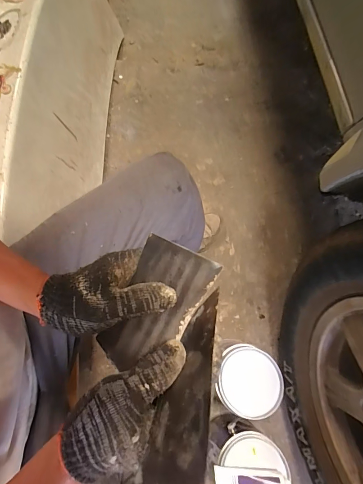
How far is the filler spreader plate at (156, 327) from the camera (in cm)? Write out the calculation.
Opposite edges: (185, 248), (120, 371)
True size ≈ 12.6 cm
Size in pixels = √((185 − 120)² + (371 − 248)²) = 139 px
Focal length ≈ 300 px
Distance = focal length × true size ÷ size in pixels = 300 × 12.6 ÷ 139 = 27.2 cm
